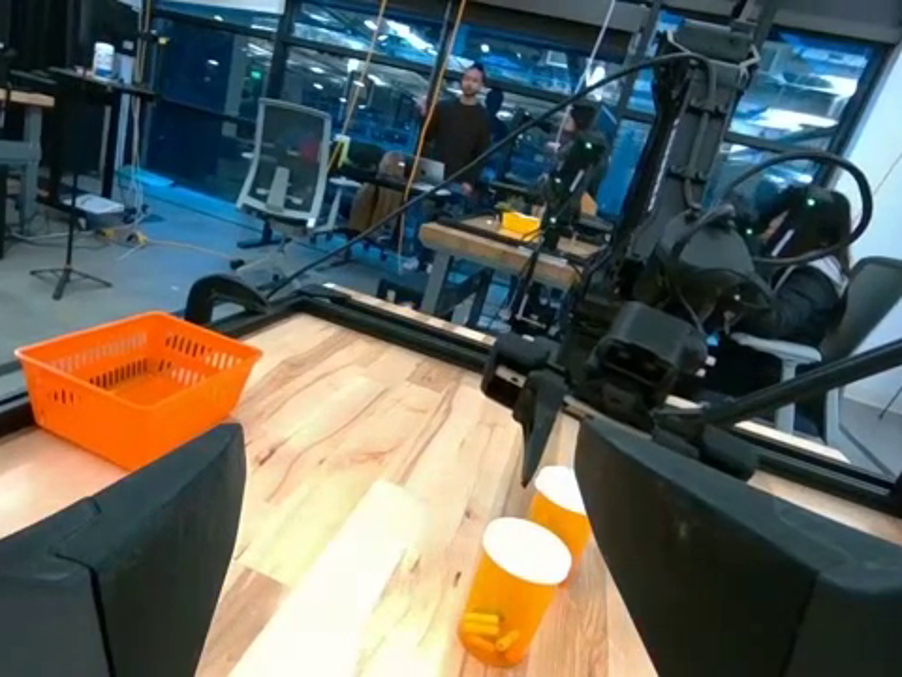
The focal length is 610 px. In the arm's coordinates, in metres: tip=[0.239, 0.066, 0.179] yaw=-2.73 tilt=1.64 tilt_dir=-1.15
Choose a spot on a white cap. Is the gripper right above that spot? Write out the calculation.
White cap: at (521, 546)
Going straight down, the gripper lands: below the image
Error right in the image ≈ 0.104 m
Error up in the image ≈ 0.174 m
Image right, in the arm's axes = (cos(yaw), sin(yaw)) = (cos(-2.73), sin(-2.73)) = (-0.916, -0.400)
Image up, in the arm's axes = (-sin(yaw), cos(yaw)) = (0.400, -0.916)
Move = error right * image right + error up * image up = 0.104 * (-0.916, -0.400) + 0.174 * (0.400, -0.916) = (-0.026, -0.201) m
New position = tip + move = (0.239, 0.066) + (-0.026, -0.201) = (0.213, -0.135) m
Length of the move = sqrt((-0.026)^2 + (-0.201)^2) = 0.203 m
Lined up (within 0.02 m)? 0.203 >= 0.02, so no
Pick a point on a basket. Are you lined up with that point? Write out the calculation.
Basket: at (138, 378)
Going straight down, the gripper lands: below the image
Error right in the image ≈ -0.163 m
Error up in the image ≈ 0.380 m
Image right, in the arm's axes = (cos(yaw), sin(yaw)) = (cos(-2.73), sin(-2.73)) = (-0.916, -0.400)
Image up, in the arm's axes = (-sin(yaw), cos(yaw)) = (0.400, -0.916)
Move = error right * image right + error up * image up = -0.163 * (-0.916, -0.400) + 0.380 * (0.400, -0.916) = (0.301, -0.283) m
New position = tip + move = (0.239, 0.066) + (0.301, -0.283) = (0.540, -0.217) m
Length of the move = sqrt(0.301^2 + (-0.283)^2) = 0.413 m
Lined up (within 0.02 m)? 0.413 >= 0.02, so no
